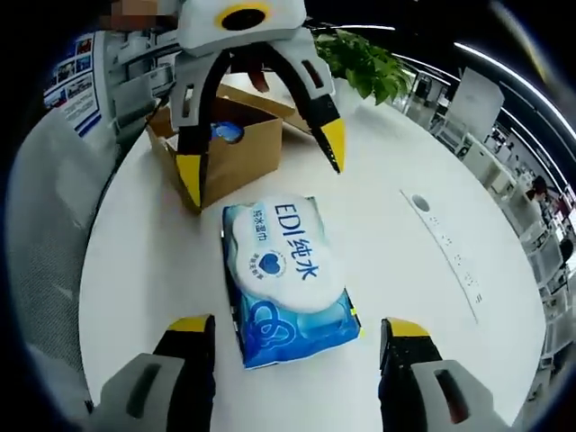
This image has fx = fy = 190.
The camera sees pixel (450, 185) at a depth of 38.8 cm.
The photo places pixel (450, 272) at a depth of 22.2 cm.
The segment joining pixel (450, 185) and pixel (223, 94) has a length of 65.3 cm.
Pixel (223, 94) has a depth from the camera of 36.9 cm.
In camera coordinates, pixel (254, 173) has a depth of 26.1 cm.
